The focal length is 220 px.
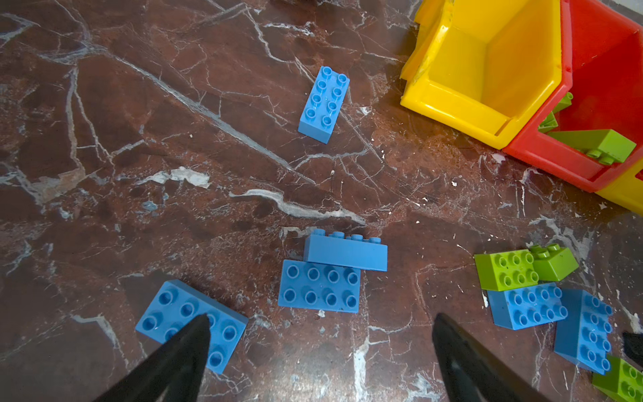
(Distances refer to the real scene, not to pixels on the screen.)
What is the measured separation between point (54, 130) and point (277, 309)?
22.5cm

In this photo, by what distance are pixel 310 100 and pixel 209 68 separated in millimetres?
105

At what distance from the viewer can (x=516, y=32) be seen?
261 mm

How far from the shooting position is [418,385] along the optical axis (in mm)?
193

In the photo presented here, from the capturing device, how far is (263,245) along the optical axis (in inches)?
7.63

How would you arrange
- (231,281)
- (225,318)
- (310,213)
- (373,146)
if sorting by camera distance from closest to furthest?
(225,318)
(231,281)
(310,213)
(373,146)

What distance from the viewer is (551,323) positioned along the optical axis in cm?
23.4

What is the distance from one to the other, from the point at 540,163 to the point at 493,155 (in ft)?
0.138

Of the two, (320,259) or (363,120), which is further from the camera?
(363,120)

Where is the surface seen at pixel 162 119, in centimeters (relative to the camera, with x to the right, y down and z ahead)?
(-14.0, -6.7, 20.1)

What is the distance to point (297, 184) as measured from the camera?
0.695ft

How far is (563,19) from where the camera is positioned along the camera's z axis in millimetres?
223

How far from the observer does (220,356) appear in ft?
0.501

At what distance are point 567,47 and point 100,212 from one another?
0.429 m

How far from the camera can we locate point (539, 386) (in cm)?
21.5

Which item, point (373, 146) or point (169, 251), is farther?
point (373, 146)

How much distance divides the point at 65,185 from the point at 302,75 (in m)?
0.222

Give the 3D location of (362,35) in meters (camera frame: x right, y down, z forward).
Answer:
(0.051, -0.185, 0.271)

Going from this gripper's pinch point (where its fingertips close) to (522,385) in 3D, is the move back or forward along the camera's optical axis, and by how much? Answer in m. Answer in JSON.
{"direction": "back", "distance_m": 0.035}

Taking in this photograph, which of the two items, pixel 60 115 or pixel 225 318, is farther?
pixel 60 115

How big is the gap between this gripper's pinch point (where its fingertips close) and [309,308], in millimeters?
82

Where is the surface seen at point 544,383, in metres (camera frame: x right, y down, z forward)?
(0.217, 0.165, 0.217)

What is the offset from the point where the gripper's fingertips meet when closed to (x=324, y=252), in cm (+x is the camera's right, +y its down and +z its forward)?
(0.4, -1.4, 7.8)

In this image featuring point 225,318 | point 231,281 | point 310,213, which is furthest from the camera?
point 310,213

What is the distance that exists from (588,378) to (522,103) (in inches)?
10.52

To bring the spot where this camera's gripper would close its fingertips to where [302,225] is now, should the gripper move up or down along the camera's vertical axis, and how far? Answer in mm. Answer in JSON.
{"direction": "up", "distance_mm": 29}

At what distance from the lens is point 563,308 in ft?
0.702
